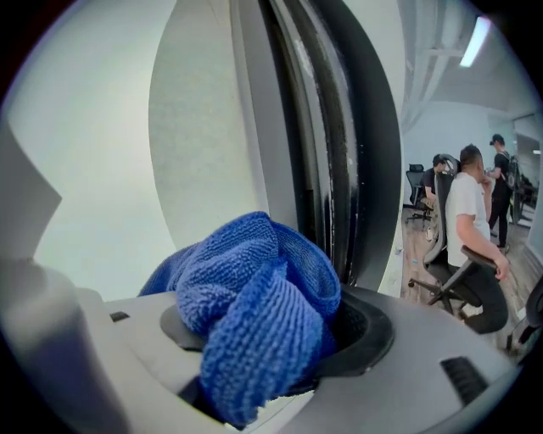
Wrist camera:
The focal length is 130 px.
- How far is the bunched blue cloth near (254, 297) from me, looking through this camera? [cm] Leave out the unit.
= 4.4
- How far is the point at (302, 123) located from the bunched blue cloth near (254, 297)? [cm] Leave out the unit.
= 11.1
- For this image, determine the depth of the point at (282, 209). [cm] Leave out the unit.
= 11.7
